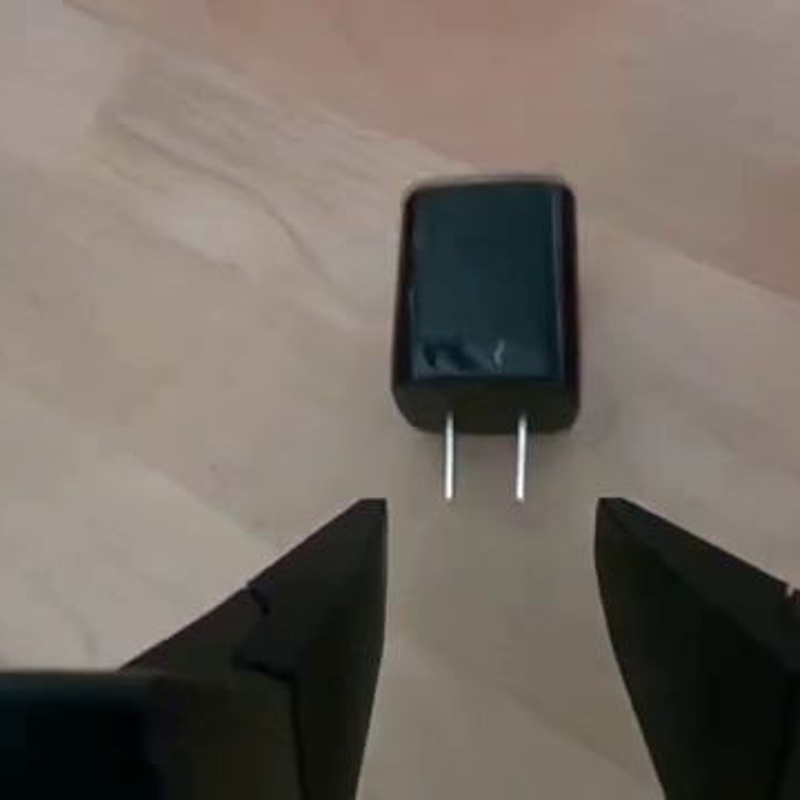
Operator: If I want the fingers aimed exactly at the black plug adapter at (485, 318), how do I shift them without going forward?
Robot: Left: 1mm, then up: 28mm
Operator: Please tell me the depth of the black plug adapter at (485, 318) as seen from the camera.
Robot: Approximately 115mm
